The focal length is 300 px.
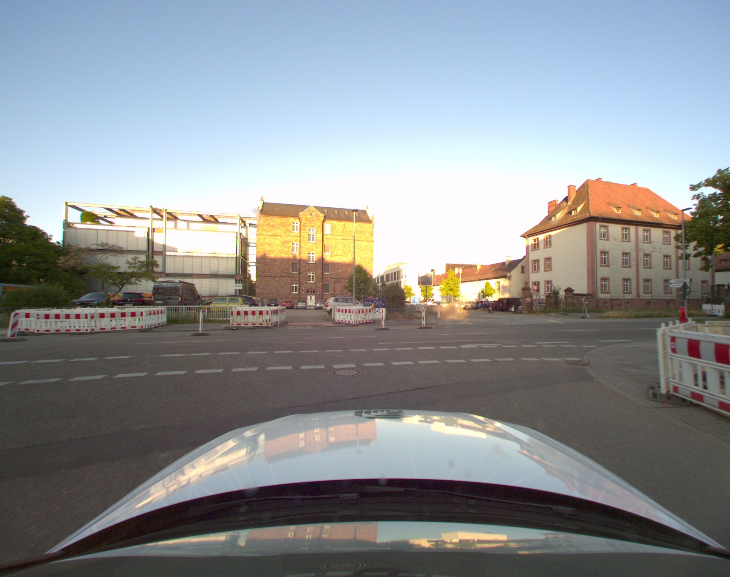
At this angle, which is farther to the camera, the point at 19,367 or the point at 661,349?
the point at 19,367

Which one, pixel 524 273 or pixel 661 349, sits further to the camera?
pixel 524 273

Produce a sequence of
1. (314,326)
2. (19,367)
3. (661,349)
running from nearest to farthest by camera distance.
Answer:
(661,349), (19,367), (314,326)

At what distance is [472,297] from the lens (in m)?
61.0

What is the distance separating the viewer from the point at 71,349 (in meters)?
9.30

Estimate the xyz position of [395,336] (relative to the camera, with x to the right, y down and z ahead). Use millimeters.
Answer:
(1258, 1963, 12427)

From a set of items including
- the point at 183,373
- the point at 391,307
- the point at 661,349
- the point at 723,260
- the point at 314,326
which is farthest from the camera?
the point at 723,260

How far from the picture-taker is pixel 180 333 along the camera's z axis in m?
15.5

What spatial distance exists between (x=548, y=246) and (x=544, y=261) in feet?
7.42

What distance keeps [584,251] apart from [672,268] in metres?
13.9

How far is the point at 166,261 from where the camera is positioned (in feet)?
173

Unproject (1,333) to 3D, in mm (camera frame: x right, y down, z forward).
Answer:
(-17197, 2115, 14790)

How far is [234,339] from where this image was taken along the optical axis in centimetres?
1186

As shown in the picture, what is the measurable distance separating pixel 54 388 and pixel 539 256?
50519 mm

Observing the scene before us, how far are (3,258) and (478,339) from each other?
57229 millimetres

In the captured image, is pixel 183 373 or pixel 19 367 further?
pixel 19 367

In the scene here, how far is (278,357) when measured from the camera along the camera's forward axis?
7417 millimetres

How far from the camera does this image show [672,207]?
142 feet

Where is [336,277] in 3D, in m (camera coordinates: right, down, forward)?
(-5.58, -2.00, 59.31)

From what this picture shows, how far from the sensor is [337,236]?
196 feet

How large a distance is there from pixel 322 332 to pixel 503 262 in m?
50.8

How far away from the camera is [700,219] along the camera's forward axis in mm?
24310

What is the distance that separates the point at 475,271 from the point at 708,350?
63.2m
